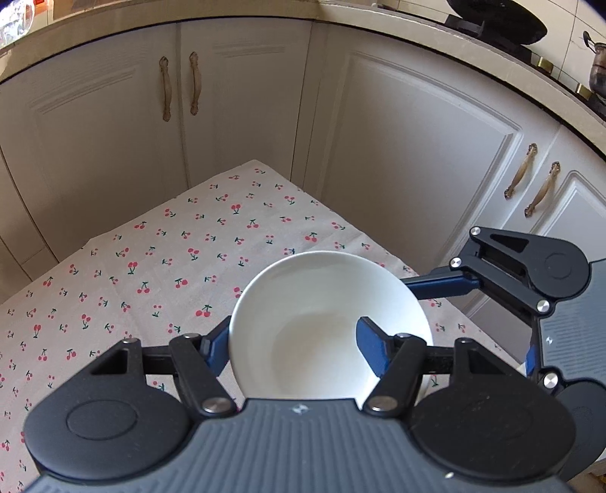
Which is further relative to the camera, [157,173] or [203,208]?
[157,173]

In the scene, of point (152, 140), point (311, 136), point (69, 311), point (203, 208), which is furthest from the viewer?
point (311, 136)

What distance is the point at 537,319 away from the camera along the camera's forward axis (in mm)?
99

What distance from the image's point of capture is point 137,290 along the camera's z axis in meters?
0.27

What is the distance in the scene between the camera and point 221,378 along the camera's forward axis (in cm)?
22.4

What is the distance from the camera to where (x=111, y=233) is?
30.7 centimetres

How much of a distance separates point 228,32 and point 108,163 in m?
0.37

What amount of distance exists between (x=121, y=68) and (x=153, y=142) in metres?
0.19

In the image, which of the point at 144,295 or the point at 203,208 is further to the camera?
the point at 203,208

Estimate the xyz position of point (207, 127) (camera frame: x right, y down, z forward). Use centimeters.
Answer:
(-21.7, -29.7, 58.9)

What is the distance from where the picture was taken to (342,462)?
3.9cm

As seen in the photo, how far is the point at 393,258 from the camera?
13.28 inches

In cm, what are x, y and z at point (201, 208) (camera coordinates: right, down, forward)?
(-13.0, -6.2, 35.3)

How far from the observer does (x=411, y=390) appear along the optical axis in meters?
0.07

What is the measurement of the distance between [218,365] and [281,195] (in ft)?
1.01

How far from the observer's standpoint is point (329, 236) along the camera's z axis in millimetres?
346

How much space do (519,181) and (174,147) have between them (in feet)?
2.48

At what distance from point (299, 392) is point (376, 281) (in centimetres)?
8.1

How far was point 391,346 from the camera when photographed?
10.7 cm

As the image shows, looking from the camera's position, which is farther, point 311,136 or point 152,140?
point 311,136

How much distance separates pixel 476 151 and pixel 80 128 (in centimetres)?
79.5

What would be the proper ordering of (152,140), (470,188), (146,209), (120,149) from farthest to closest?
(146,209) → (470,188) → (152,140) → (120,149)

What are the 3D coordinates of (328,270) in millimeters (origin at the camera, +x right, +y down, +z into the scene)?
(18, 10, 175)
